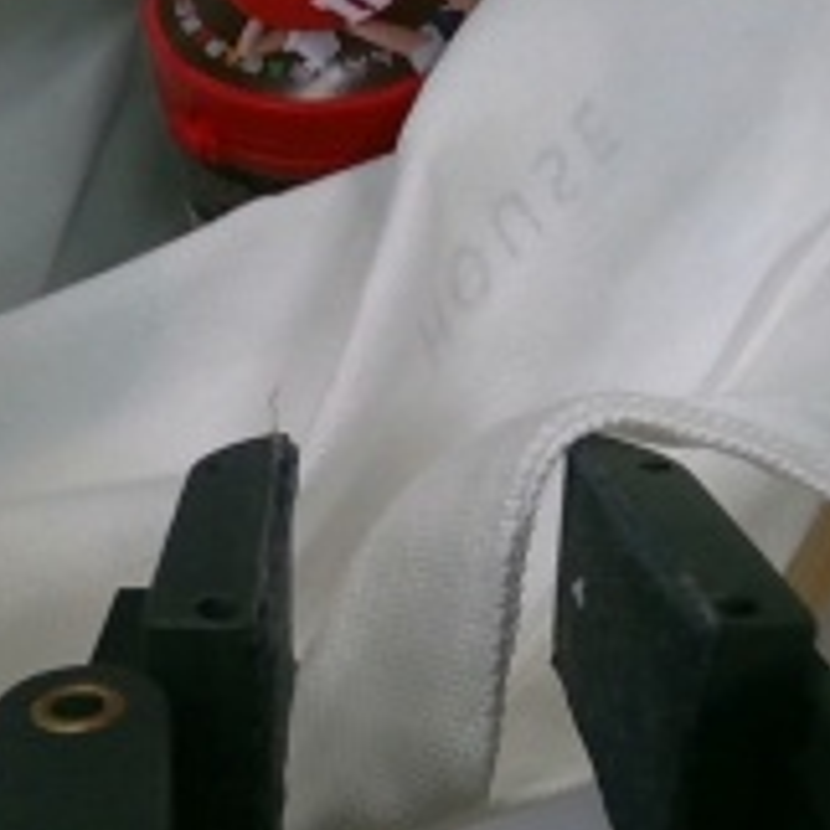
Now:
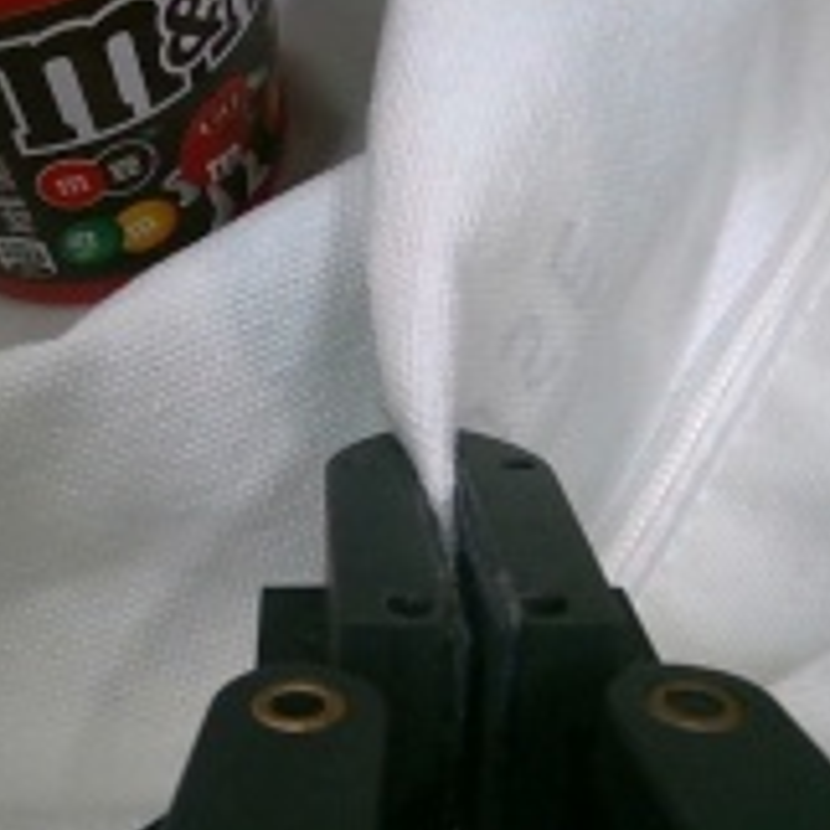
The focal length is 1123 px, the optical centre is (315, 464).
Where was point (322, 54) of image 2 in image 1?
hidden
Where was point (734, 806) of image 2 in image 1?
on the gripper
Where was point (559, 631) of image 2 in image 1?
on the gripper
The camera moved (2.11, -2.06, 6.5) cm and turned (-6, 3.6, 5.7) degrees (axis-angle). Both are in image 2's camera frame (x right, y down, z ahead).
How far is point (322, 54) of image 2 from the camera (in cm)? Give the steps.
Match in image 1: hidden, so can't triangulate
Depth ≈ 19.1 cm
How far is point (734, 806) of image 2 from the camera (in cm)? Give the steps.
Match in image 1: it moves with the camera, so can't triangulate
Depth ≈ 6.2 cm
